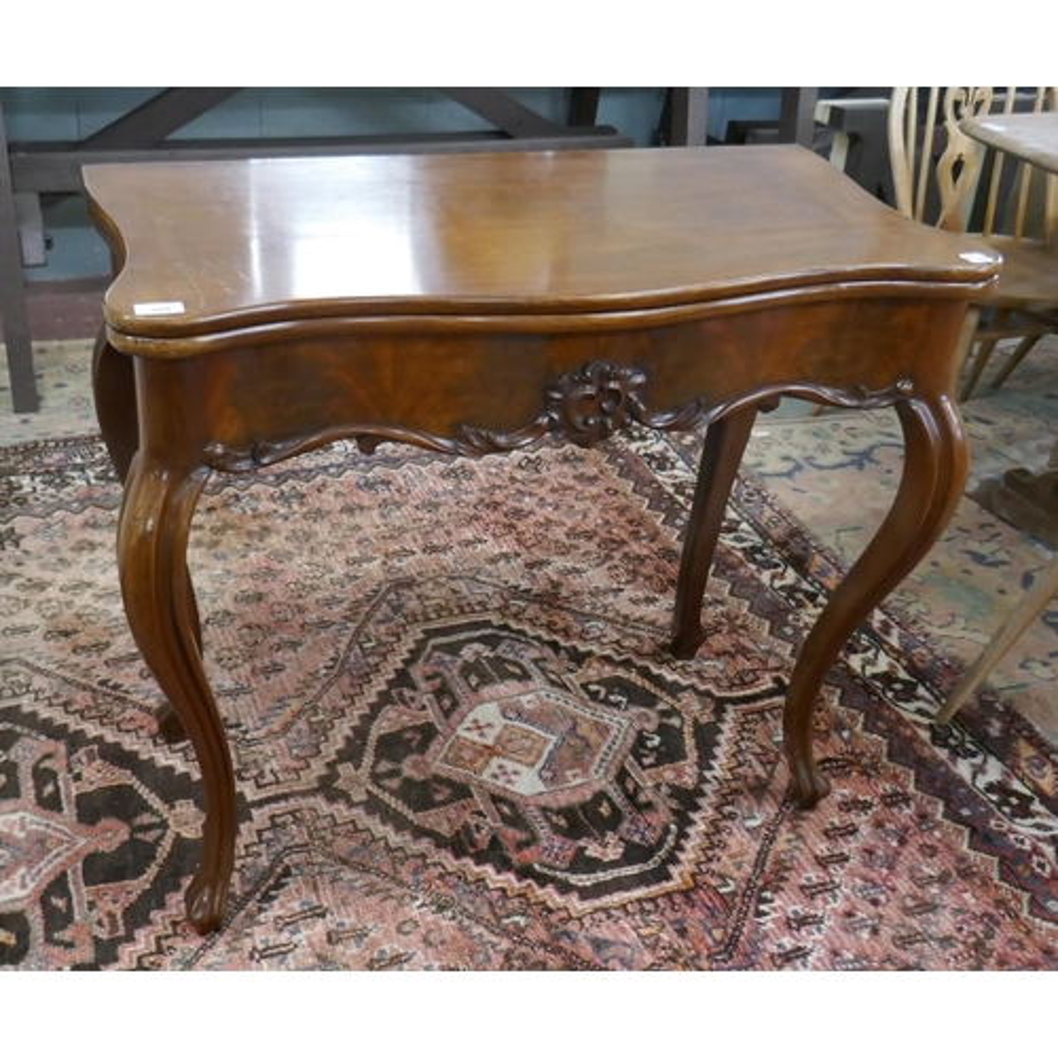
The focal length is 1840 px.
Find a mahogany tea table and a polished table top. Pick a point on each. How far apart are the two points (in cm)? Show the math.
Mahogany tea table: pixel (504, 356), depth ~ 170.2 cm
Polished table top: pixel (491, 235), depth ~ 181.4 cm
Offset across the image ~ 13.0 cm
Depth offset = 181.4 - 170.2 = 11.2 cm
Straight-line distance = sqrt(offset across the image**2 + depth offset**2) = sqrt(13.0**2 + 11.2**2) = 17.2 cm
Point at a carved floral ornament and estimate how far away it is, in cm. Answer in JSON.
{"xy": [561, 420], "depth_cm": 174.8}
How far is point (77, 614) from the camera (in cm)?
244.3
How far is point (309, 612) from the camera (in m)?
2.487
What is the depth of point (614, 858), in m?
2.070
